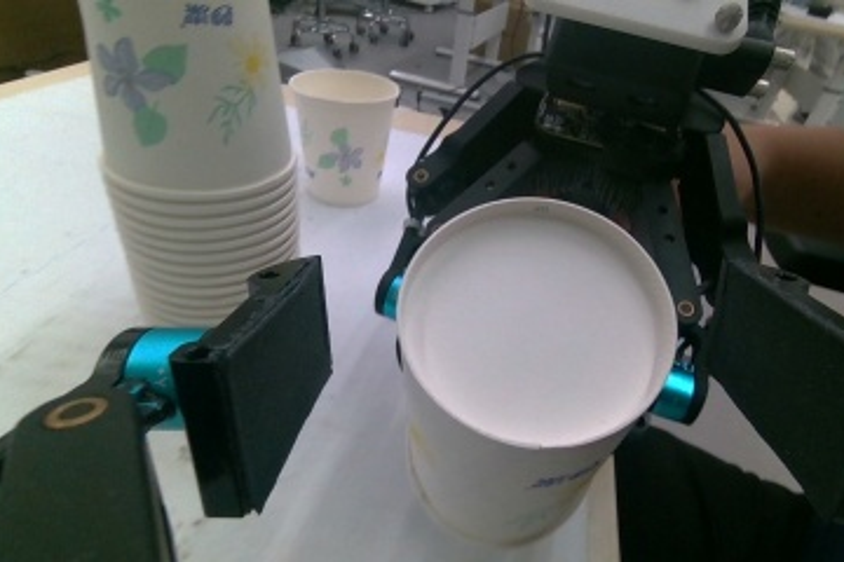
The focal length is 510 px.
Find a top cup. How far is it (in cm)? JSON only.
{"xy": [186, 71], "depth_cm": 16.3}
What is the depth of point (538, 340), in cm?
8.5
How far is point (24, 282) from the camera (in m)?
0.265
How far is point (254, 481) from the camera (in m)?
0.074
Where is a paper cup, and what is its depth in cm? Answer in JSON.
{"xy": [538, 324], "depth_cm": 8.7}
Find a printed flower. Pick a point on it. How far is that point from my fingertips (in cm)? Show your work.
Where the fingertips would meet: at (517, 314), depth ≈ 11.4 cm
Printed flower: at (130, 78), depth ≈ 16.3 cm
Forward = object depth − fingertip depth = 16.3 − 11.4 = 4.9 cm
Right of the fingertips ≈ -12.0 cm
Down from the fingertips ≈ -7.3 cm
Distance = √(forward² + right² + down²) = √(4.9² + (-12.0)² + (-7.3)²) = 14.9 cm
